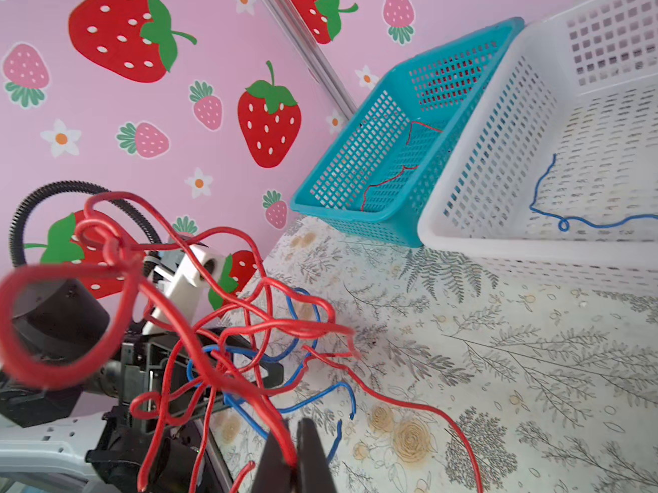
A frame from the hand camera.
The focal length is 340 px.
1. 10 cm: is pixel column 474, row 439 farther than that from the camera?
yes
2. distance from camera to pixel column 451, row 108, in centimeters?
approximately 64.2 cm
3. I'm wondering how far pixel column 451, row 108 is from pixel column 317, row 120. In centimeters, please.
approximately 35.5 cm
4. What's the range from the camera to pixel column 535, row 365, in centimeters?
approximately 31.7 cm
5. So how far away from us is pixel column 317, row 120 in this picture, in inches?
approximately 34.6 in
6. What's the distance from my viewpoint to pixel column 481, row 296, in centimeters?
approximately 39.0 cm
